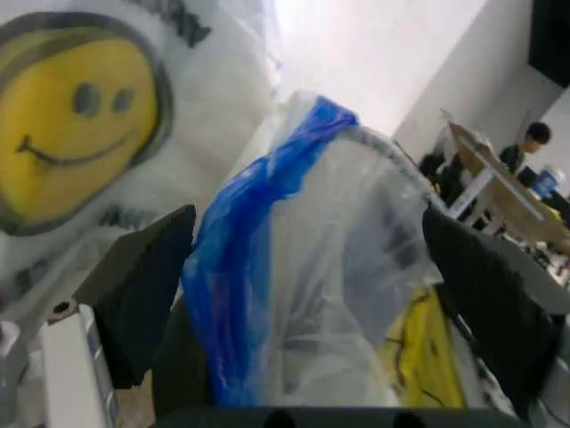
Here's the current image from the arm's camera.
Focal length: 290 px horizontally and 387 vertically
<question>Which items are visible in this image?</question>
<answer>Visible items include translucent plastic with a blue band, a printed smiling face, dark gripper fingers, a brown table-like surface, a person and a pale wall.</answer>
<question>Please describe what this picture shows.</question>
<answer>The picture shows a close, tilted view of translucent plastic with a blue band between two dark gripper fingers, with a smiling face printed on plastic at the left and a person in the background at the right.</answer>
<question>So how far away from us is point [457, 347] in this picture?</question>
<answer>Approximately 0.218 m.</answer>
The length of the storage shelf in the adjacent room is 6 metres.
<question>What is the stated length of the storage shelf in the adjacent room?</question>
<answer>6 metres</answer>
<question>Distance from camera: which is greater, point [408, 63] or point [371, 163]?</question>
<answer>Point [408, 63].</answer>
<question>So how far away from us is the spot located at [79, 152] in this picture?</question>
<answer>Approximately 0.196 m.</answer>
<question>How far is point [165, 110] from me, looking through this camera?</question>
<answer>Approximately 0.263 m.</answer>
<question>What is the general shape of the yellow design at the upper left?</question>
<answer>The yellow design has a rounded shape.</answer>
